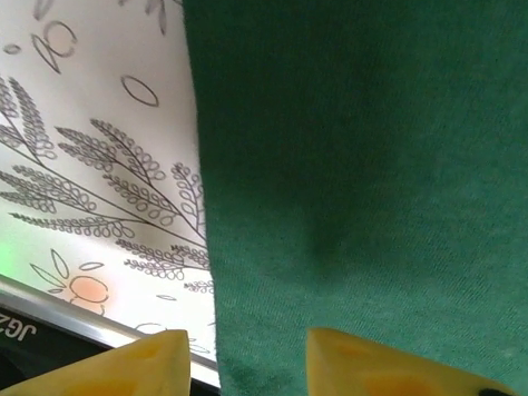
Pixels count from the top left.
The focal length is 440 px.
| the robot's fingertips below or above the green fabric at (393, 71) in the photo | Below |
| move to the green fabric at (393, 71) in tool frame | Right 2.5 cm, up 5.7 cm and forward 0.8 cm |
